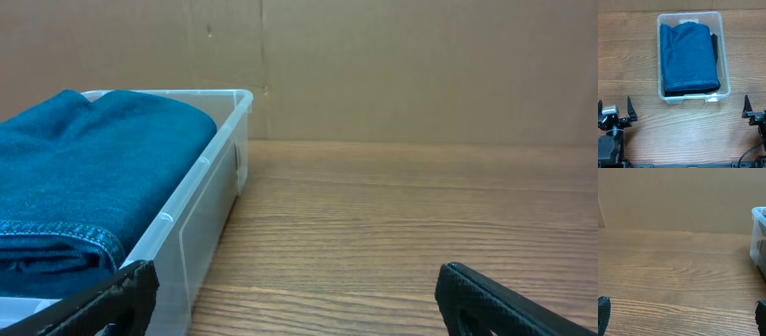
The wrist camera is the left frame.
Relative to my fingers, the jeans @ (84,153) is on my left.
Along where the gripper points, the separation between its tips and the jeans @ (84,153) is 20.8 cm.
